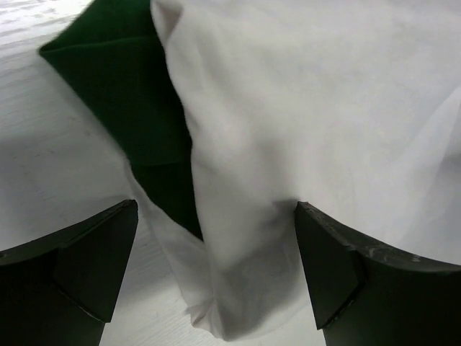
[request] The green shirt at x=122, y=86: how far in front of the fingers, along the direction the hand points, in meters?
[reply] 0.020
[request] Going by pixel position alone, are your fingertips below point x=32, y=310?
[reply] no
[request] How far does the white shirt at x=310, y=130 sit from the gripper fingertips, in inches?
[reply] 2.5
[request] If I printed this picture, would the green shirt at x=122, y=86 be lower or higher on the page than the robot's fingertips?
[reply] higher
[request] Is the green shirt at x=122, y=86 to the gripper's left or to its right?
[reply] left
